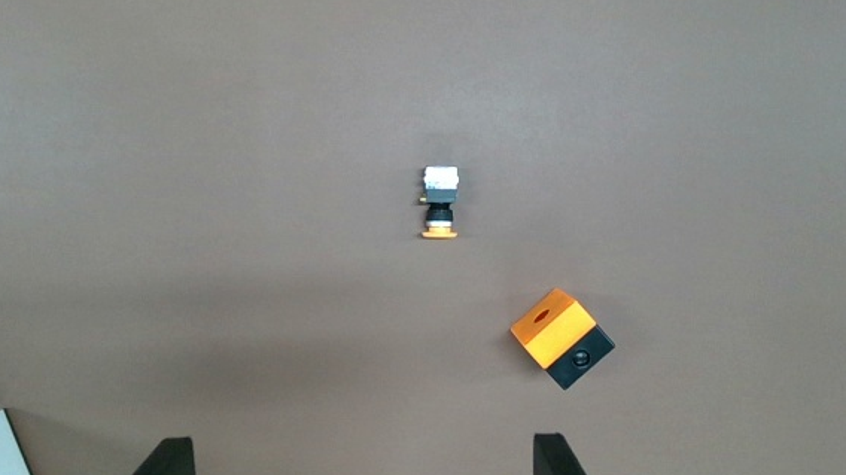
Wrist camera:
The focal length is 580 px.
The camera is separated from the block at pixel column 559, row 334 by 585 millimetres.
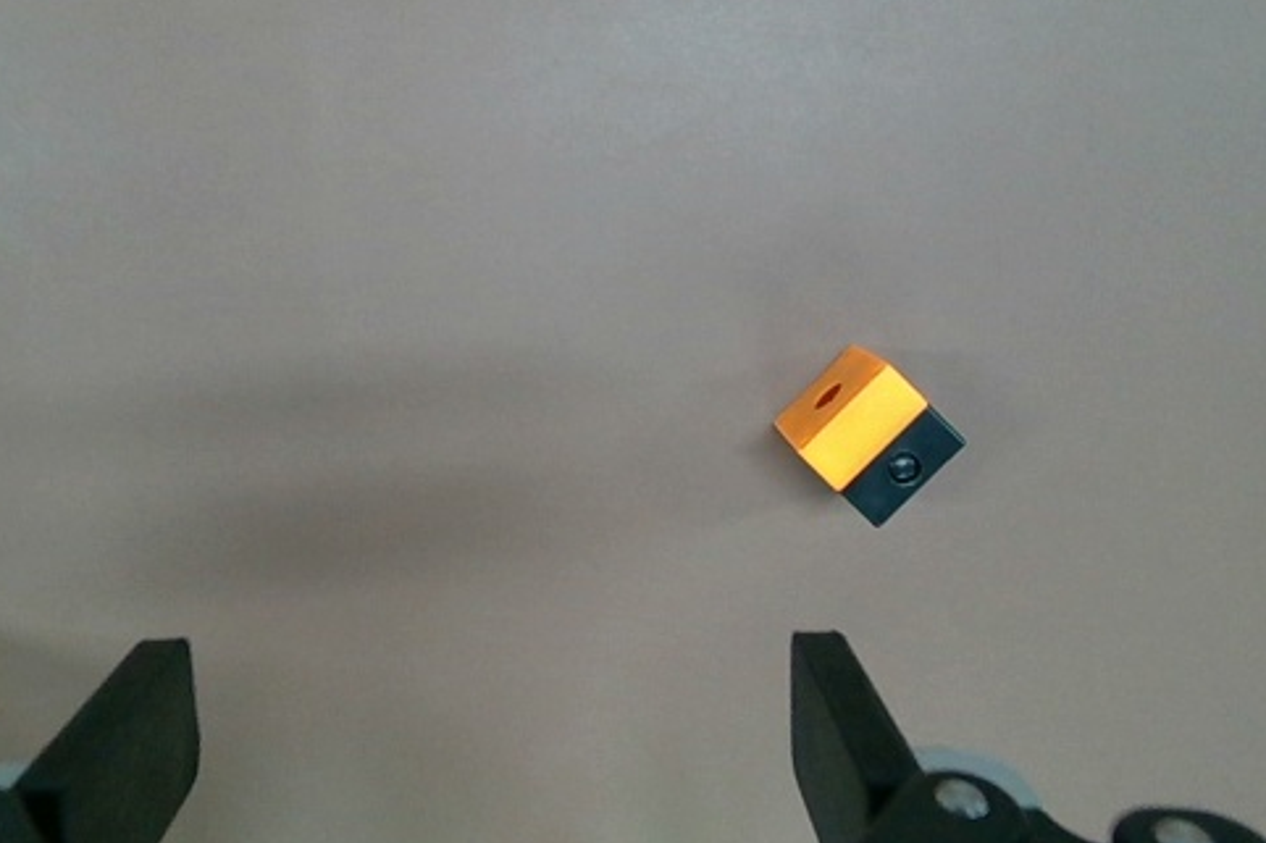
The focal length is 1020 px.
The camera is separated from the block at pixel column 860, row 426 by 568 millimetres.
